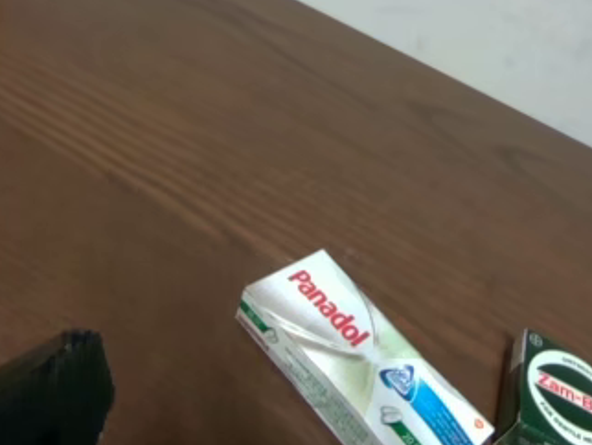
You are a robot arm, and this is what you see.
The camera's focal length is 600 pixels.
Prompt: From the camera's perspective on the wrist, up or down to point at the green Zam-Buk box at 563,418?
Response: Down

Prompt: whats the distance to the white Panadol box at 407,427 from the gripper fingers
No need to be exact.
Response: 17 centimeters

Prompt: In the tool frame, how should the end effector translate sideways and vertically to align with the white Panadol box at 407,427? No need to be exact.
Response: Right by 1 centimeter, then down by 14 centimeters

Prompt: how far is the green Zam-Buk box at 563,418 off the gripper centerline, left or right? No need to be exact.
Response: Right by 9 centimeters

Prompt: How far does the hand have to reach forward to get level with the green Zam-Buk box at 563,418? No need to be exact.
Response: 13 centimeters

